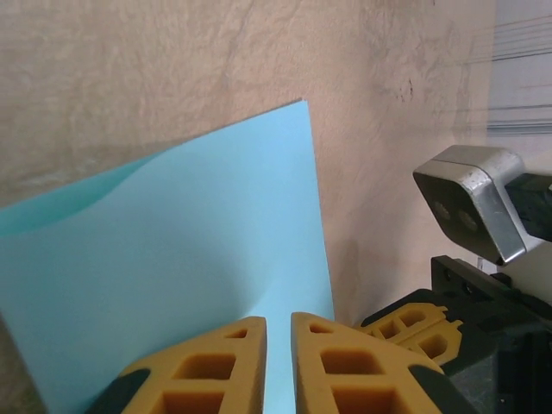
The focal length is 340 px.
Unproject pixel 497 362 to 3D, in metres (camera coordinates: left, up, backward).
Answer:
(-0.080, -0.056, -0.119)

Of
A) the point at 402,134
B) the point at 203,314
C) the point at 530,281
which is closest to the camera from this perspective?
the point at 203,314

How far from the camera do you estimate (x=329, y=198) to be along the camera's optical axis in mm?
133

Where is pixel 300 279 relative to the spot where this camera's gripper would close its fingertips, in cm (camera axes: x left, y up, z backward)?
(-0.9, 0.7, -2.9)

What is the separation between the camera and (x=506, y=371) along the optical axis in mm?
124

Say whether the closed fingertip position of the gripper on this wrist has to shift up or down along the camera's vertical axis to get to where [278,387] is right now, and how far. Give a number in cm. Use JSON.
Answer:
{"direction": "down", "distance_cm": 3.0}

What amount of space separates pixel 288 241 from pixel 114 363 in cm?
6.2

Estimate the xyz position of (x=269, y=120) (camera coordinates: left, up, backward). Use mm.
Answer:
(1, 25, -99)

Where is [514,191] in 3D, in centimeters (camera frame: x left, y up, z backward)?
(-8.2, 0.5, -11.3)

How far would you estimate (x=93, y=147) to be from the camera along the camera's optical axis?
0.06 meters

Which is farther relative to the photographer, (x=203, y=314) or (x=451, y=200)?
(x=451, y=200)

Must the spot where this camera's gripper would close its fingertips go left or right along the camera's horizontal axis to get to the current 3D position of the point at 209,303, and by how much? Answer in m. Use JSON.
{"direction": "left", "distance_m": 0.017}

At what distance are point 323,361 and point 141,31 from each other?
0.247ft

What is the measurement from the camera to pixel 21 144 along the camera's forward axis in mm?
52

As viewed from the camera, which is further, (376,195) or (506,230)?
(376,195)

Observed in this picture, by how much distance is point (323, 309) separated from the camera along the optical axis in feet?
0.46

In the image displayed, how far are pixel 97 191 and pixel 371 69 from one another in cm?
13.2

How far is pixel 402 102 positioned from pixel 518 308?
11.7 centimetres

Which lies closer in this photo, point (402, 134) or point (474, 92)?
point (402, 134)

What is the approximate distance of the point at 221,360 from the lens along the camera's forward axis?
0.07 meters

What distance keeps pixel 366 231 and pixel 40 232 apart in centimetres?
14.1

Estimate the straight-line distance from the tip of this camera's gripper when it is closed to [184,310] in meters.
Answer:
0.03

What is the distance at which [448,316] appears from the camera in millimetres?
139

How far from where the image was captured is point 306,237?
123 millimetres

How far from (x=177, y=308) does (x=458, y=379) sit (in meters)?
0.10

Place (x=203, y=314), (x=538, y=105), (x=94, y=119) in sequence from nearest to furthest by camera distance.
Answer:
(x=94, y=119)
(x=203, y=314)
(x=538, y=105)

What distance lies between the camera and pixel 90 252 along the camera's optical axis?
0.205ft
